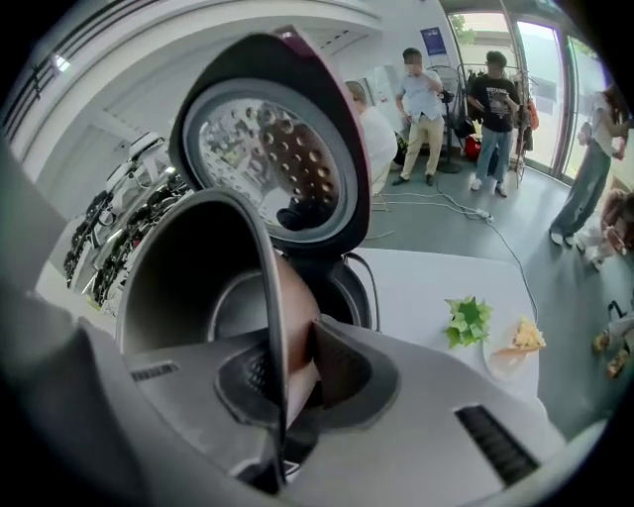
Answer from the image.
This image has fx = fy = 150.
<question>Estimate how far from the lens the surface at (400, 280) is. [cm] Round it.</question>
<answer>36 centimetres</answer>
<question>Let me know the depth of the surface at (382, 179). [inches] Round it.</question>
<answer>40 inches</answer>
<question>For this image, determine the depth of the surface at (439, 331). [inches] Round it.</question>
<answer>10 inches</answer>
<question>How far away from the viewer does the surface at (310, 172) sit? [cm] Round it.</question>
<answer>14 centimetres</answer>
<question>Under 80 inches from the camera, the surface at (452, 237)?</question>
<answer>yes</answer>
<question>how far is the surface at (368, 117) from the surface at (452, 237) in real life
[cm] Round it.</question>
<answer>118 centimetres</answer>
